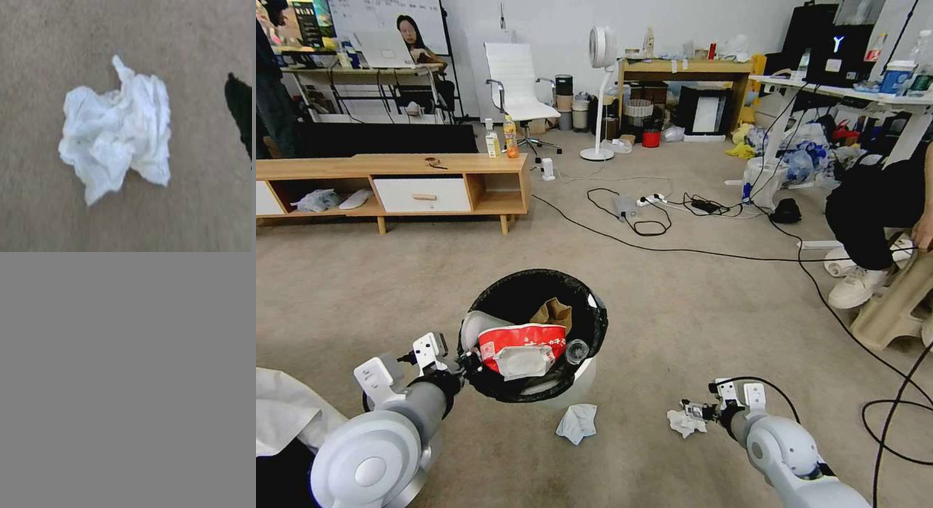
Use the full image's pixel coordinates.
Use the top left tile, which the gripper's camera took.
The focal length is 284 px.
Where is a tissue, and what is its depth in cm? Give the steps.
Pixel: (115, 134)
Edges: (59, 141), (170, 112)
Span in the image = √((170 − 59)² + (141 − 112)²) = 115 px
Actual span ≈ 11.1 cm
Distance from the camera = focal length × actual span / span in the image = 284 × 11.1 / 115 = 27.4 cm
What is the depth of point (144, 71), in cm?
30.6
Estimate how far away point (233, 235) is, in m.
0.257
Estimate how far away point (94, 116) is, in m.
0.285
